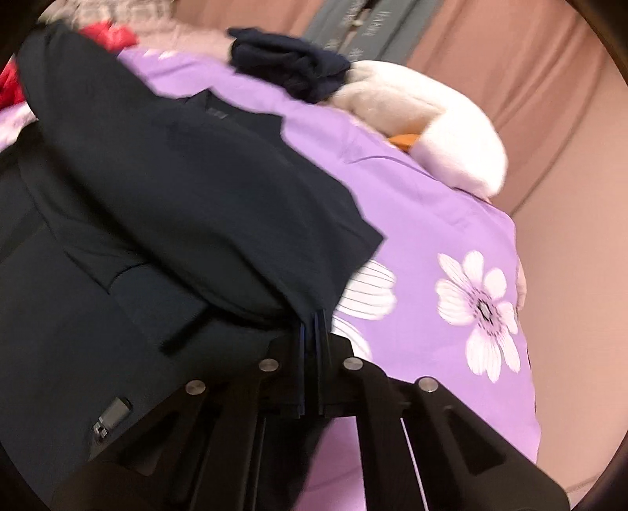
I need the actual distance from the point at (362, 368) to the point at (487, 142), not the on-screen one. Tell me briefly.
Around 58.0 cm.
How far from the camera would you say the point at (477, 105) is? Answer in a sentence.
Its depth is about 74.6 cm.
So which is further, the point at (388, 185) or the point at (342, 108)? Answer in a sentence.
I'd go with the point at (342, 108).
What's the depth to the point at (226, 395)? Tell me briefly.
6.4 cm.
